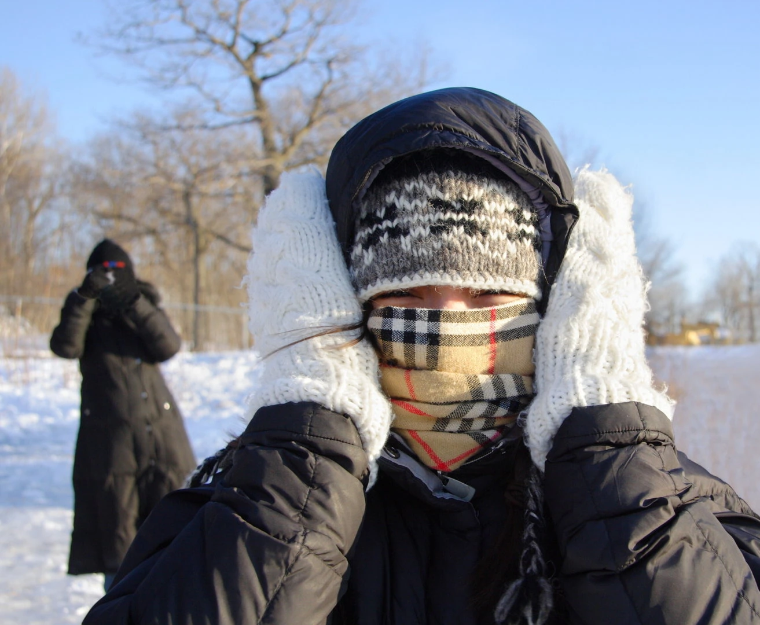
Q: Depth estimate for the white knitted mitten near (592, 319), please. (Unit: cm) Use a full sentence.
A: The depth of the white knitted mitten near (592, 319) is 80.6 cm.
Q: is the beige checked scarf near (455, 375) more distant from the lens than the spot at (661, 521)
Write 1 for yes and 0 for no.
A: 1
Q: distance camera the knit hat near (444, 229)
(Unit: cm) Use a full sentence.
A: The camera is separated from the knit hat near (444, 229) by 82.0 cm.
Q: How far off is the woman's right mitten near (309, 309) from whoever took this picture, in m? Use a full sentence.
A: The woman's right mitten near (309, 309) sits 0.840 m from the camera.
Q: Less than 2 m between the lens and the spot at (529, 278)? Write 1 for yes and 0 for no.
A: 1
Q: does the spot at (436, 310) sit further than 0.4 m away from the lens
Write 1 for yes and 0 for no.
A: 1
